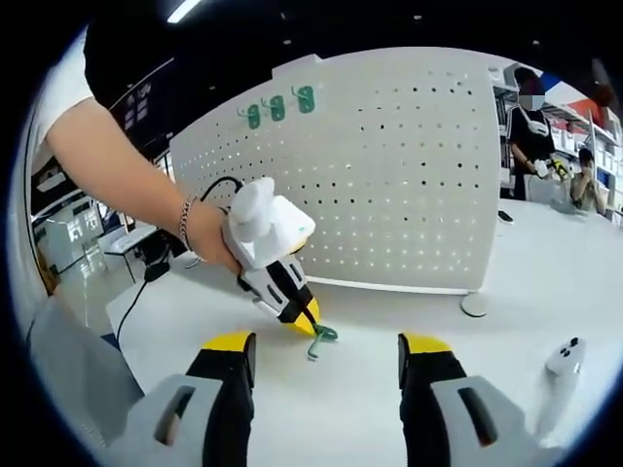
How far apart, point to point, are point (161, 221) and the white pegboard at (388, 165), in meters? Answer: 0.294 meters
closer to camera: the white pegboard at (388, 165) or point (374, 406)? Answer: point (374, 406)
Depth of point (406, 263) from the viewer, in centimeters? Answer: 30.1 centimeters
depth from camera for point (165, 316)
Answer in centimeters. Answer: 30.6 centimeters
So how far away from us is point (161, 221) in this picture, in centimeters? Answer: 18.2 centimeters
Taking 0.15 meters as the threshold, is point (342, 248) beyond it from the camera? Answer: yes
